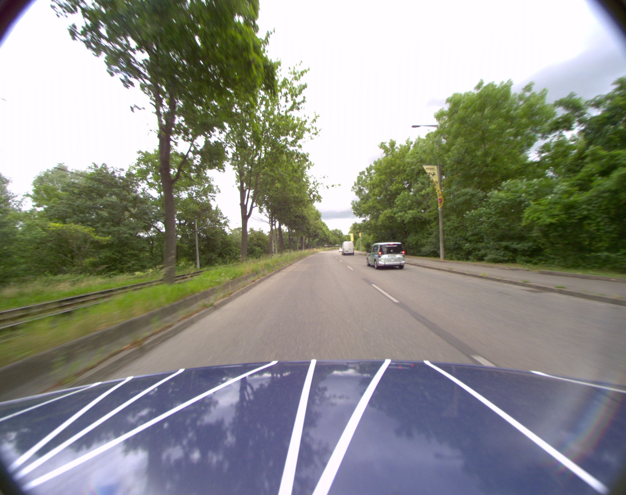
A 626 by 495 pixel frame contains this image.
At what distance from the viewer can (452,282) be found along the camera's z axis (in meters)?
9.21

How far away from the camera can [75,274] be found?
1753cm

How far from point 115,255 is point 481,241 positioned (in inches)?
1198

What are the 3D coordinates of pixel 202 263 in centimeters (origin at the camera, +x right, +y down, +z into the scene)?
(-1646, 201, 3228)

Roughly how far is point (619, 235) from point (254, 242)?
54.0 metres

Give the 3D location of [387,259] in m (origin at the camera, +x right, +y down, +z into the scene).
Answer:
(4.28, 0.58, 12.79)

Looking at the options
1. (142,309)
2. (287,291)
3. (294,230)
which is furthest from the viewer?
(294,230)

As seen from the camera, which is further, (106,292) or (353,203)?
(353,203)

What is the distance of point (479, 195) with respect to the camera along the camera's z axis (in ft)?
45.9

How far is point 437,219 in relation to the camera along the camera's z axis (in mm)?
19271

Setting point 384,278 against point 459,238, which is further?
point 459,238

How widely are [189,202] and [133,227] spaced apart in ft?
25.2

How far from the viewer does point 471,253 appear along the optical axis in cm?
1602

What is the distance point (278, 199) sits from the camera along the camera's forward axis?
71.9 ft

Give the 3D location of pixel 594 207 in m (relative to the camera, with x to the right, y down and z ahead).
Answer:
(10.74, -1.63, 8.43)

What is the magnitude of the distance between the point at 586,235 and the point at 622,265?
159 cm

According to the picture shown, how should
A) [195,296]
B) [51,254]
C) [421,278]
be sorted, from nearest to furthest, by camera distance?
[195,296], [421,278], [51,254]

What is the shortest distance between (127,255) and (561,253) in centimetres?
3050

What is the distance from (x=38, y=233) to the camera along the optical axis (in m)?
13.9

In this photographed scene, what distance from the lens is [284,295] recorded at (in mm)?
7895

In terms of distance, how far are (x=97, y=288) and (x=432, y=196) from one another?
29.6 m

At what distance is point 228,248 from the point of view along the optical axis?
135 ft

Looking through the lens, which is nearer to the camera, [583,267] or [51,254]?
[583,267]
